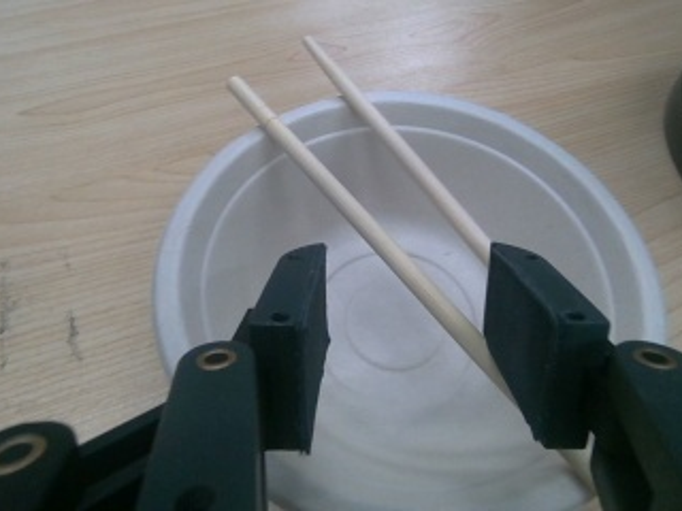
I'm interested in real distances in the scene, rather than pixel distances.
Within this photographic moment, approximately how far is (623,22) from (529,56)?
0.081 metres

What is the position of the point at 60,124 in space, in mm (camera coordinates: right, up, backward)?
(-126, 59, -212)

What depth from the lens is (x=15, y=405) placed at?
146 mm

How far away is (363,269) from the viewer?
17.5cm

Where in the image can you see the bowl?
(175, 265)

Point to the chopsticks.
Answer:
(333, 182)

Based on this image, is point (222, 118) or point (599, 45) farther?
point (599, 45)

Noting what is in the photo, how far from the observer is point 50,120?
0.701 ft

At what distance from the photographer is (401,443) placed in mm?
142

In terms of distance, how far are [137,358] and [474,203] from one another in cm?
12.7

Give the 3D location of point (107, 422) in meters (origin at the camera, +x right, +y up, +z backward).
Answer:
(-0.071, -0.051, -0.144)

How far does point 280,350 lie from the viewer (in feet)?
0.240

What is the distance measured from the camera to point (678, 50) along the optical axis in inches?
10.44

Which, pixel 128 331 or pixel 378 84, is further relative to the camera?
pixel 378 84

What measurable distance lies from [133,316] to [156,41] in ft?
0.528

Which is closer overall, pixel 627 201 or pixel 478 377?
pixel 478 377

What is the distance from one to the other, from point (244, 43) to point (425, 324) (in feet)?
0.596

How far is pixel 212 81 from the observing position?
0.231 m

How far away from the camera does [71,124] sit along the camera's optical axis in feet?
0.696
